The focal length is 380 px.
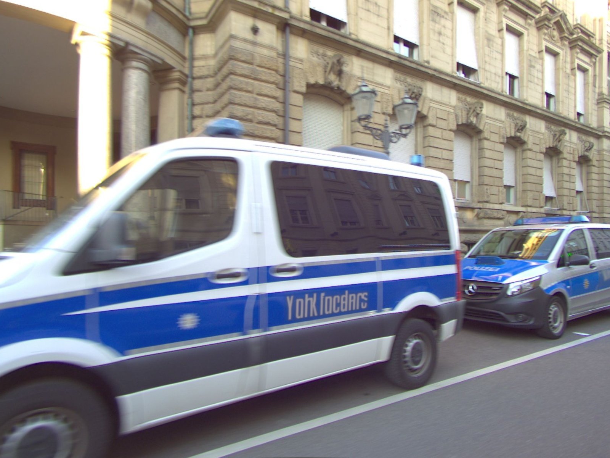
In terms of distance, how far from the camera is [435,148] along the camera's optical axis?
1422cm

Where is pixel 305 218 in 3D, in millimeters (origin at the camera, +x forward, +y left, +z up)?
(3128, 2, 81)

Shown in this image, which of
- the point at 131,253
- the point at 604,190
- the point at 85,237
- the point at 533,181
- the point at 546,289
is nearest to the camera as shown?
the point at 85,237

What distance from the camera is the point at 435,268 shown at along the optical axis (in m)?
4.10

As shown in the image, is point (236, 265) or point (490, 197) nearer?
point (236, 265)

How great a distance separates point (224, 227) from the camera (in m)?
3.06

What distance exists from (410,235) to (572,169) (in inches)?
902

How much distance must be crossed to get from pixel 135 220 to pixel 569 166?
23.8 metres

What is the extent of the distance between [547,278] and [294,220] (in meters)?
4.74

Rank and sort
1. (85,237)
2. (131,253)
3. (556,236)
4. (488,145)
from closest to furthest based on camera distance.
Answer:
1. (85,237)
2. (131,253)
3. (556,236)
4. (488,145)

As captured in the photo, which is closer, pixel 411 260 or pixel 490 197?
pixel 411 260

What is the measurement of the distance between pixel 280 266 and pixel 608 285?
7.33 meters

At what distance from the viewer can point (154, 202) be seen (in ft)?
8.15

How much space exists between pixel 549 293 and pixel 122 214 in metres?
6.25

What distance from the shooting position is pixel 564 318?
715 cm

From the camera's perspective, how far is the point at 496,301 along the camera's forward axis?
6040mm

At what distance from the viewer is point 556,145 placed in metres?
19.5

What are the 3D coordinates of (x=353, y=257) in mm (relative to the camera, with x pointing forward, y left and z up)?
(3441, -446, -249)

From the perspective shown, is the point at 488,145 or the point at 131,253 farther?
the point at 488,145

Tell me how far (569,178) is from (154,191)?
77.2 ft

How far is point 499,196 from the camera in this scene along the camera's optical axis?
16487 millimetres

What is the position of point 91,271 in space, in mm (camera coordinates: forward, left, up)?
(2251, 1283, -243)

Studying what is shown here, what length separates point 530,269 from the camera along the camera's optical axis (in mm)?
6019
